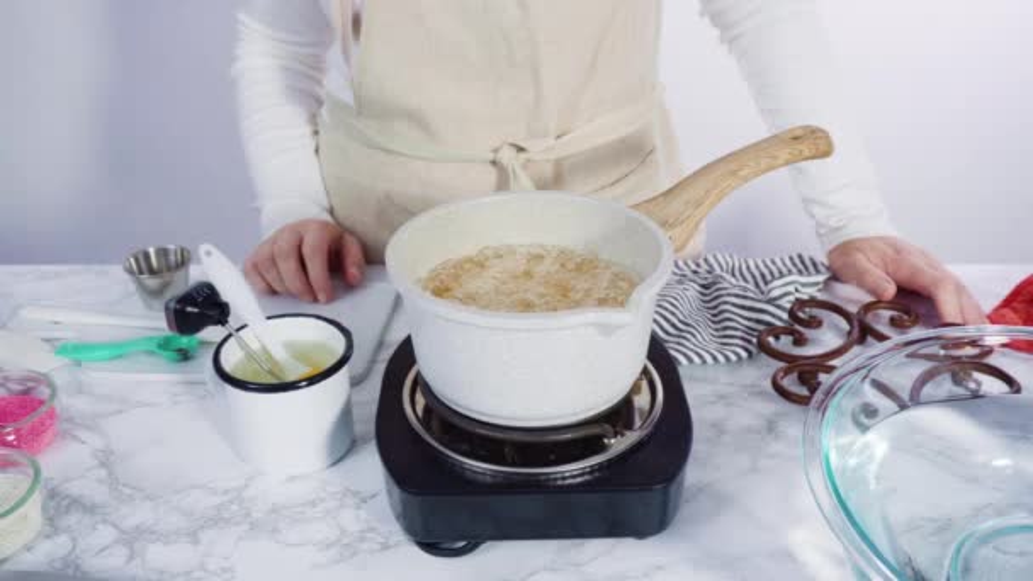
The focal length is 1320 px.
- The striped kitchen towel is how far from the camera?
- 1.116 m.
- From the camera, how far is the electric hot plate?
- 0.865 m.
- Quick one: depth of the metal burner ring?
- 0.859 m.
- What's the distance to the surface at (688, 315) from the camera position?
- 1.103 m.
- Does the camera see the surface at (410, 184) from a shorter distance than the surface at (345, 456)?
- No.
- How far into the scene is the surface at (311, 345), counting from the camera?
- 0.981 m.
